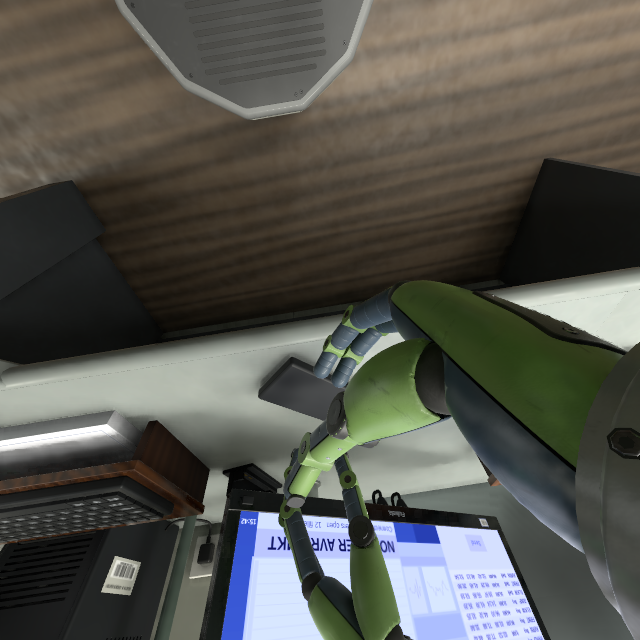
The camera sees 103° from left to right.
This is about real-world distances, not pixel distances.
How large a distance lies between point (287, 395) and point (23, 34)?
131.7 centimetres

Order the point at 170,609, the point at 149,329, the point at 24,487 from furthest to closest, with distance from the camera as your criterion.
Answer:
the point at 149,329, the point at 170,609, the point at 24,487

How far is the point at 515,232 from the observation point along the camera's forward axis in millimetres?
1294

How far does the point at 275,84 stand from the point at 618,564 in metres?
0.93

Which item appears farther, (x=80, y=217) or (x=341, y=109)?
(x=80, y=217)

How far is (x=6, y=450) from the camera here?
0.36 m

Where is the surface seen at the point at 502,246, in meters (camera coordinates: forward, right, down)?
(1.338, 0.962, -0.387)

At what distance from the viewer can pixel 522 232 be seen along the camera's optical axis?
1257 millimetres

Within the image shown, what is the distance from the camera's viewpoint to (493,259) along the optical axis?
1.38m

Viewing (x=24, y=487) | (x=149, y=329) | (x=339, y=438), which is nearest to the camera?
(x=339, y=438)

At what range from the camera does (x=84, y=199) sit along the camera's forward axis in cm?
102.1

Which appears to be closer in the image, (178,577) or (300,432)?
(300,432)

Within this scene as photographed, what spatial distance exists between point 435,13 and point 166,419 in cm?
132.7

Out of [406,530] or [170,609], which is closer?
[406,530]

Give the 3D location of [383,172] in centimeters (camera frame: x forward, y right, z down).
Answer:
(106.4, 26.6, -61.9)

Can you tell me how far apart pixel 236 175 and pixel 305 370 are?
100.7cm

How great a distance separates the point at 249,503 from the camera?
12.37 inches

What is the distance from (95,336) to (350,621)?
1.30 metres

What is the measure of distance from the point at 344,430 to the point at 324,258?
1.23 m

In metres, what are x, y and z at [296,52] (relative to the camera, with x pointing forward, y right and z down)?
(0.641, -0.059, -0.675)

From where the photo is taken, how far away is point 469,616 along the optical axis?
0.36 meters

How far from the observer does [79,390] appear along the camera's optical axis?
331 mm

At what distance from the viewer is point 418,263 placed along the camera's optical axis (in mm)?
1356
